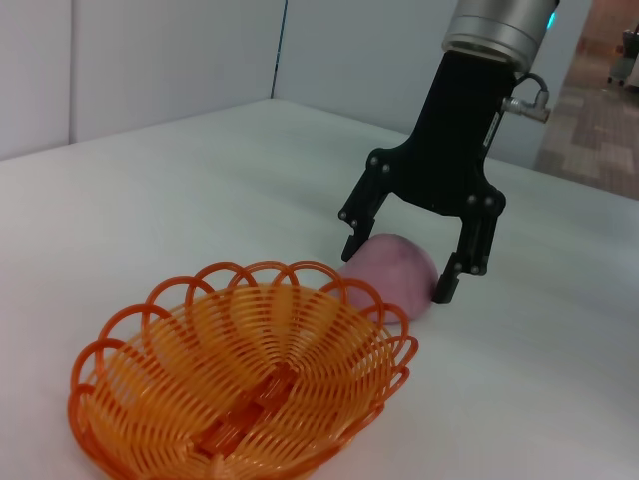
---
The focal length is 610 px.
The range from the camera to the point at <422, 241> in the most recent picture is 49.8 cm.
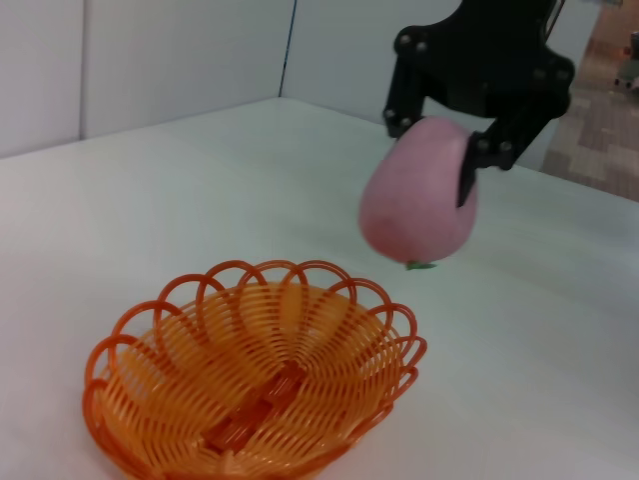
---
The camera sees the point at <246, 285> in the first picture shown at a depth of 32.7 cm.
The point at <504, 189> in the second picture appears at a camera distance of 66.8 cm.
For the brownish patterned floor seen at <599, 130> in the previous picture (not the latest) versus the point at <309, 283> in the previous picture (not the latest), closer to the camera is the point at <309, 283> in the previous picture (not the latest).
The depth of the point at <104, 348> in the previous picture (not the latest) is 25.5 cm.
